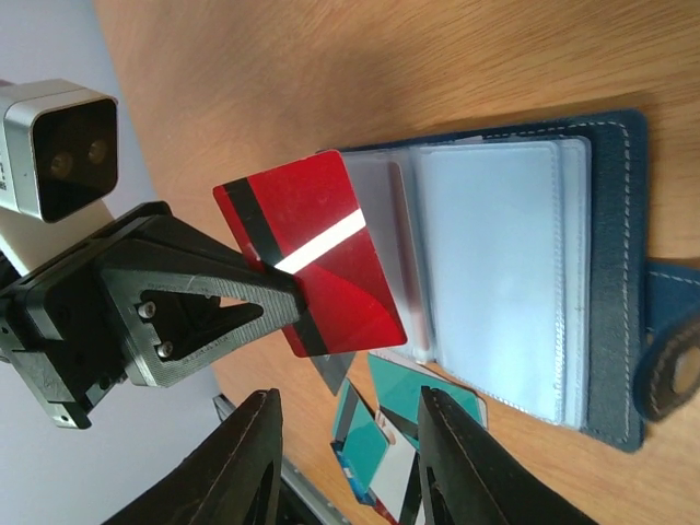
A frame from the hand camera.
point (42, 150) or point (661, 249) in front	point (661, 249)
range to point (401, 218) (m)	0.176
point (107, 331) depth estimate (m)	0.180
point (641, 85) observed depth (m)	0.104
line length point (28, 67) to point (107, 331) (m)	0.662
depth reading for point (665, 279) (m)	0.113
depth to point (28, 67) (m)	0.630
